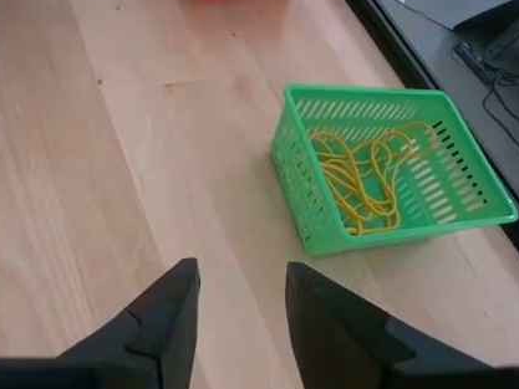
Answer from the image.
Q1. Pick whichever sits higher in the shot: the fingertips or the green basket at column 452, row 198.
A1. The green basket at column 452, row 198

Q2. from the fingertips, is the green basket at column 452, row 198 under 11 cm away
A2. No

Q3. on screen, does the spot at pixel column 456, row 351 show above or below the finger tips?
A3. Below

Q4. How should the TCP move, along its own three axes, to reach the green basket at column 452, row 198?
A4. Right: 17.7 cm; down: 4.7 cm; forward: 19.5 cm

